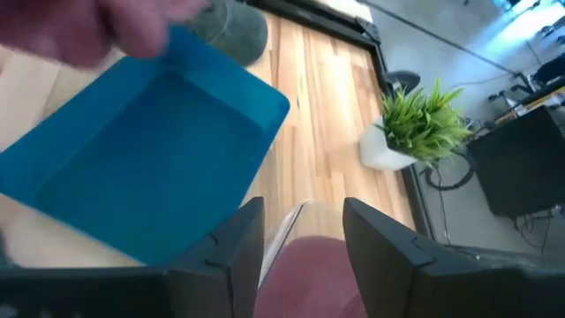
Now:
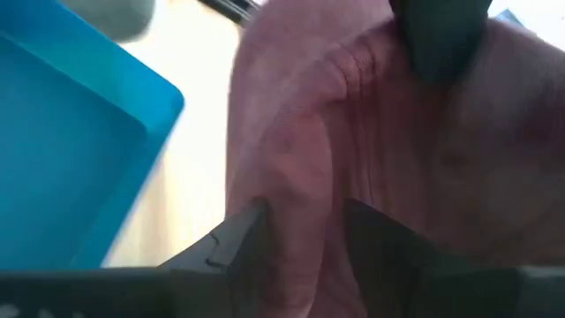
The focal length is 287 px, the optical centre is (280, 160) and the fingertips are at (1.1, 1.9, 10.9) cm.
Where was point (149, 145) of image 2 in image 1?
[264, 140]
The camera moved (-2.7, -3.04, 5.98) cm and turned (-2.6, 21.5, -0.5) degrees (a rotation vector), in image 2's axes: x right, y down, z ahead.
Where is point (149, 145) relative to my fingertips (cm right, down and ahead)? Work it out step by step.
In image 1: (264, 140)
Lens distortion: small
Corrected for the turn = (264, 140) rotated by (2.6, -21.5, 0.5) degrees = (148, 123)
Disparity in y = 123 − 145 = -22 px
Pixels from centre = 123 − 160 = -37 px
Depth = (focal length × move down − pixels from centre × move ahead) ÷ disparity = (287 × (-3.04) − (-37) × 5.98) ÷ (-22) = (-872.48 − (-221.26)) ÷ (-22) = -651.22 ÷ (-22) = 29.6 cm
Right of the camera = (x − centre x) × depth ÷ focal length = (149 − 280) × 29.6 ÷ 287 = -13.5 cm
Down from the camera = (y − centre y) × depth ÷ focal length = (145 − 160) × 29.6 ÷ 287 = -1.5 cm
Offset = (right, down, depth) − fingertips = (-13.5, -1.5, 29.6) − (1.1, 1.9, 10.9) = (-14.6, -3.4, 18.7) cm
Between the fingers? no
